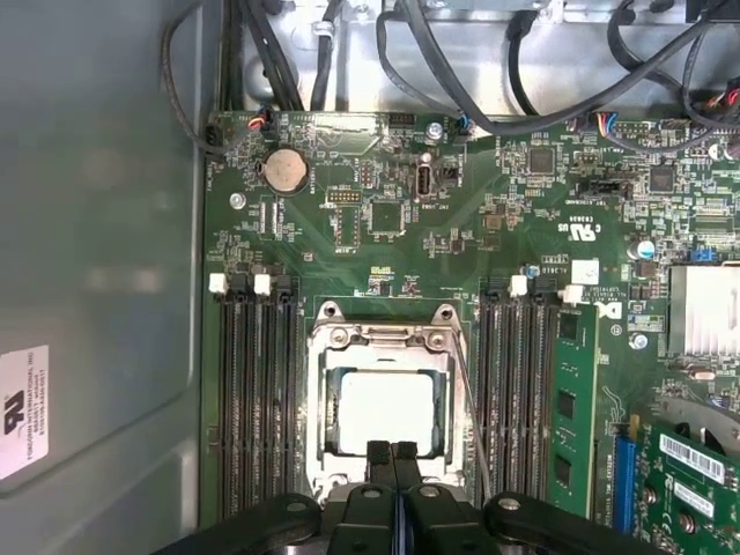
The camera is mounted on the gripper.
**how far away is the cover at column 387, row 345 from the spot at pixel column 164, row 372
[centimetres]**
~9.8 cm

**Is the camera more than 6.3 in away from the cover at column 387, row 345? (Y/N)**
Y.

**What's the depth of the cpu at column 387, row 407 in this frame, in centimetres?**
Depth: 21.4 cm.

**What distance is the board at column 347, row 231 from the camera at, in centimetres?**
It's roughly 22.2 cm from the lens.

